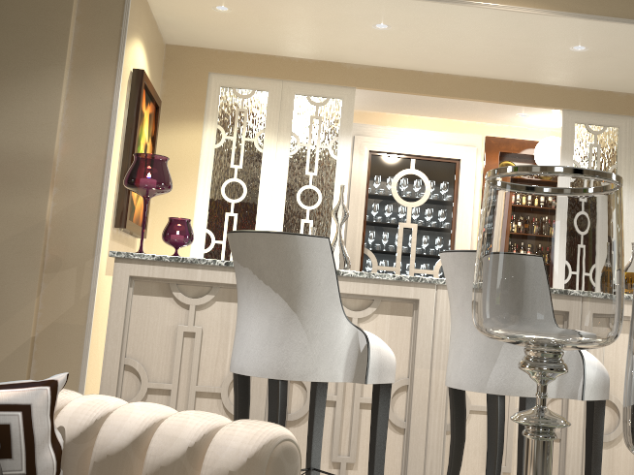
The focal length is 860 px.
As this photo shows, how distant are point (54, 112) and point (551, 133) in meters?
3.98

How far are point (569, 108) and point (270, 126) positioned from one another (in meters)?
1.66

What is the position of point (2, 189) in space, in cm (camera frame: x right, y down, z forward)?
(-122, -19, 339)

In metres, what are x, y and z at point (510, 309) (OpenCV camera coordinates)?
(0.31, 0.11, 1.36)

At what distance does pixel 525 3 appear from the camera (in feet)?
11.9

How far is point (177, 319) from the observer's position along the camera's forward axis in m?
3.03

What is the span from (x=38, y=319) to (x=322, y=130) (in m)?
1.88

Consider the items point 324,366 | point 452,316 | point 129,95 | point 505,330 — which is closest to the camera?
point 505,330

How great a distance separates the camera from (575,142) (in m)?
4.71

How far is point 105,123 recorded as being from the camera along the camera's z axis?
349 cm

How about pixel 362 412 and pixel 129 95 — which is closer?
pixel 362 412

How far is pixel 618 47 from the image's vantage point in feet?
13.0

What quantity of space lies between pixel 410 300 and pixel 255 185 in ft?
5.72

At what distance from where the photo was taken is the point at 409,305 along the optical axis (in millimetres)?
3077

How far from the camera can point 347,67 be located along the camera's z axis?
466cm

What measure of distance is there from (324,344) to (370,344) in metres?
0.15

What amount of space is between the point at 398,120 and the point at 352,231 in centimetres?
89

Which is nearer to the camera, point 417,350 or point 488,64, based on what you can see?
point 417,350

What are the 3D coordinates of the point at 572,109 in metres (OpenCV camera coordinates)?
(1.43, -0.72, 4.71)

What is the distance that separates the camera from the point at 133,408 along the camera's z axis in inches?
58.2

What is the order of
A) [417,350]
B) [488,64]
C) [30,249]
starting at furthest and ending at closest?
[488,64] > [30,249] > [417,350]

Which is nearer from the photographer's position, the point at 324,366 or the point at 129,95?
the point at 324,366

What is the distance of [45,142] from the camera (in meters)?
3.41
